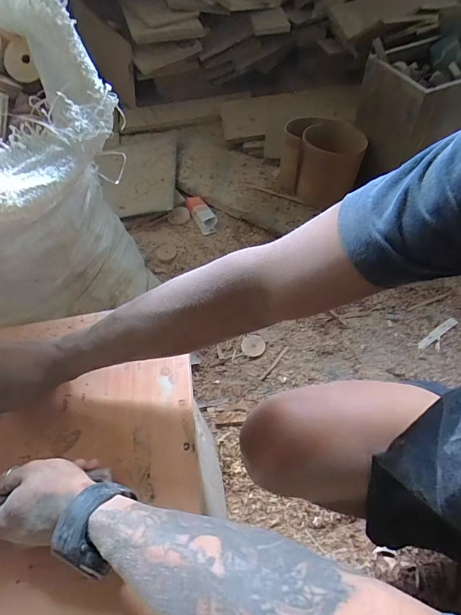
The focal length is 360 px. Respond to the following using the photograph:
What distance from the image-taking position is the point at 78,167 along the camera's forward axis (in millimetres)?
344

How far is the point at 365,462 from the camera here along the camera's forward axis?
1.096 ft

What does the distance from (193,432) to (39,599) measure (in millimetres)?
197

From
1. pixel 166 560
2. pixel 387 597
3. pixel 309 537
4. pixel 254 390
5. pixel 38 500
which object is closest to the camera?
pixel 387 597

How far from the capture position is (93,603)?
1.056ft

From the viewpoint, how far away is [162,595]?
8.64 inches

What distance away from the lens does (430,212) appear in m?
0.22

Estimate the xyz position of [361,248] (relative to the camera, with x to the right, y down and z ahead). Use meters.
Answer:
(0.088, -0.040, 0.242)

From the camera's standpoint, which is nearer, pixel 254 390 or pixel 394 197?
pixel 394 197

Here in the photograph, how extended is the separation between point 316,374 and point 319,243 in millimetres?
534

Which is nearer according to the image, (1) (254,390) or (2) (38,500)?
(2) (38,500)

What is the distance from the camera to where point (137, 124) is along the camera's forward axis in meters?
1.28

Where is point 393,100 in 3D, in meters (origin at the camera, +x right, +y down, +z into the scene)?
(0.358, -0.453, 0.786)

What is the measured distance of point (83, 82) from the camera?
1.153 feet

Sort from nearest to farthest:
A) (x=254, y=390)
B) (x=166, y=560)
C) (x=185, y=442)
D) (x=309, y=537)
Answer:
(x=166, y=560), (x=185, y=442), (x=309, y=537), (x=254, y=390)

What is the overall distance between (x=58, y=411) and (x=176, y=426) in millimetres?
151

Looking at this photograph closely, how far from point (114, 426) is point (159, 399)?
59 mm

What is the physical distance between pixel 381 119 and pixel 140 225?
0.65m

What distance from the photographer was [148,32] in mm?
1063

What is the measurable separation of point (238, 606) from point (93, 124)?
38.5 centimetres

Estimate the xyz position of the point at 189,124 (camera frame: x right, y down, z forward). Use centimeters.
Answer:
(-14.2, -64.1, 125.8)

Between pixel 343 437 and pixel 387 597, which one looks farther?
pixel 343 437

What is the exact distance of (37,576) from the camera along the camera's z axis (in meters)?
0.34
